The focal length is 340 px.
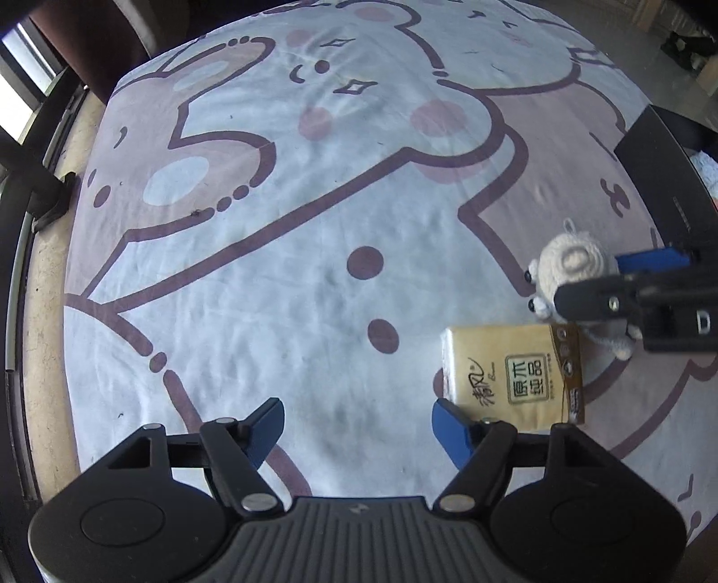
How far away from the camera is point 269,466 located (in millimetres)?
166

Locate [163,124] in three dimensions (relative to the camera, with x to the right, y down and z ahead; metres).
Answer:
(-0.188, -0.196, 0.239)

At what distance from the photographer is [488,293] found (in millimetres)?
179

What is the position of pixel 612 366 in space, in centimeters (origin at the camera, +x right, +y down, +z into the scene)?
(16.0, 2.4, 16.5)

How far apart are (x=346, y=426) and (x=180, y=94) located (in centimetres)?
35.2

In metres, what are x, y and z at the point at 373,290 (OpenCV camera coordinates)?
(0.009, -0.020, 0.183)

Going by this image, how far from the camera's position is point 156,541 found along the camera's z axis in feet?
0.14

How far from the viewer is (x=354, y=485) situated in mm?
161

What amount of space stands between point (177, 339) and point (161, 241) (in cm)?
7.7

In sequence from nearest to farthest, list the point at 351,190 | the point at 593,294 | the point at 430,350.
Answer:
1. the point at 593,294
2. the point at 430,350
3. the point at 351,190

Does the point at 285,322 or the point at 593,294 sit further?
the point at 285,322

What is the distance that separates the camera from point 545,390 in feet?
0.46

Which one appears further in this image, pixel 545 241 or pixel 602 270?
pixel 545 241

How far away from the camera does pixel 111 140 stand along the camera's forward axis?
0.811 ft

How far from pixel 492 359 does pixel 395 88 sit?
22.9cm

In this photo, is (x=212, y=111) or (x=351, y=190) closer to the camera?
(x=351, y=190)

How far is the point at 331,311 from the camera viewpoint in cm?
18.2

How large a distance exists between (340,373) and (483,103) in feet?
0.79

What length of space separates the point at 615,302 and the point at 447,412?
0.282ft

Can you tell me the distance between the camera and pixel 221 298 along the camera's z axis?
0.621ft

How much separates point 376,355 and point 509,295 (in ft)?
0.28

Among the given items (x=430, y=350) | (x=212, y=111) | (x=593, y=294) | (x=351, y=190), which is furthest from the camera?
(x=212, y=111)

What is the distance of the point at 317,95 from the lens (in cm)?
22.6
